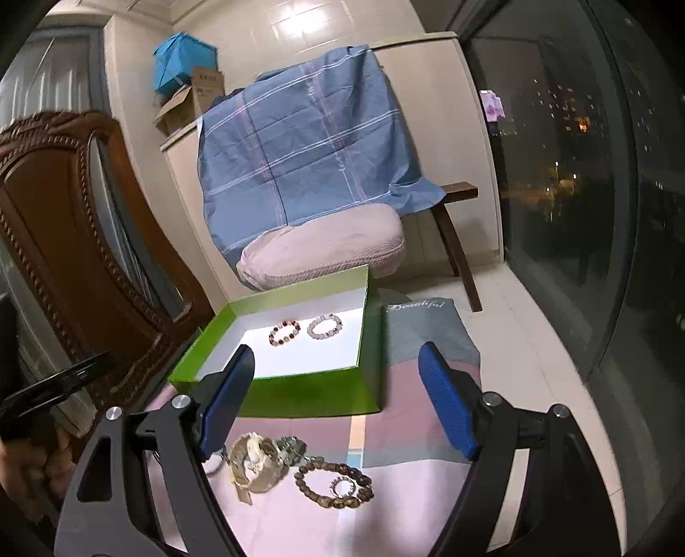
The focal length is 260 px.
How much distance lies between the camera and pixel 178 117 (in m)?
1.08

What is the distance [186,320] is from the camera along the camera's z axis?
0.42 m

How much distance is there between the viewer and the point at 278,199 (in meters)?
1.07

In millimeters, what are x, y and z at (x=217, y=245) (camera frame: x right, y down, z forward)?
(-523, -147, 1055)

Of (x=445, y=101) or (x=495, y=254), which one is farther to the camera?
(x=495, y=254)

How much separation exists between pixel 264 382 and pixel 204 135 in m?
1.24

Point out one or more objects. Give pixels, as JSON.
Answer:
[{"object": "small toothed ring", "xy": [341, 486]}]

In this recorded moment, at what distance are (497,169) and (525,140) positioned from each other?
268 mm

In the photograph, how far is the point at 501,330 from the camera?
79.7 cm

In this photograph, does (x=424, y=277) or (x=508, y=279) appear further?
(x=424, y=277)

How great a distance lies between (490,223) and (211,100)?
5.346 ft

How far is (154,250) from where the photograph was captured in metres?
0.40

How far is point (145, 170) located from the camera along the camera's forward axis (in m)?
1.04

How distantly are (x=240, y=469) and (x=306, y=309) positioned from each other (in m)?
0.28

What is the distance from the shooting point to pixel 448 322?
1.114ft

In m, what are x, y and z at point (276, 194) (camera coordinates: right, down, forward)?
(-0.262, -0.361, 1.069)

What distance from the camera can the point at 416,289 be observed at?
1.21m

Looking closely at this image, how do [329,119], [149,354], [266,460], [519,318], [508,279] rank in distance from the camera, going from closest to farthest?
[266,460], [149,354], [519,318], [329,119], [508,279]
